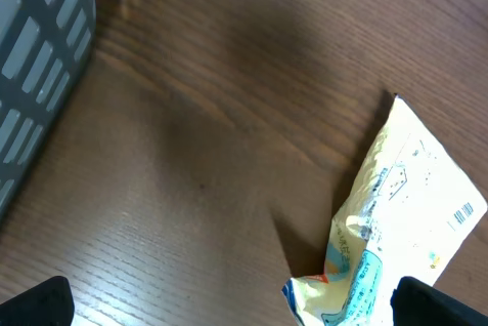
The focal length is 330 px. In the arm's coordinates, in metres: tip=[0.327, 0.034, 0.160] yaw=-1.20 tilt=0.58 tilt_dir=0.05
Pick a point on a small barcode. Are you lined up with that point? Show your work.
Small barcode: pixel (462, 213)
Going straight down, the gripper lands at: (185, 240)
Gap right in the picture ≈ 0.219 m
Gap up in the picture ≈ 0.022 m
Picture right, in the arm's axes = (cos(yaw), sin(yaw)) = (cos(-1.20), sin(-1.20)) = (0.362, -0.932)
Picture up, in the arm's axes = (-sin(yaw), cos(yaw)) = (0.932, 0.362)
Move = gap right × picture right + gap up × picture up = 0.219 × (0.362, -0.932) + 0.022 × (0.932, 0.362) = (0.100, -0.196) m
New position = tip + move = (0.327, 0.034) + (0.100, -0.196) = (0.427, -0.162) m
Distance to move = √(0.100² + (-0.196)²) = 0.220 m
Lined up (within 0.02 m)? 0.220 ≥ 0.02, so no
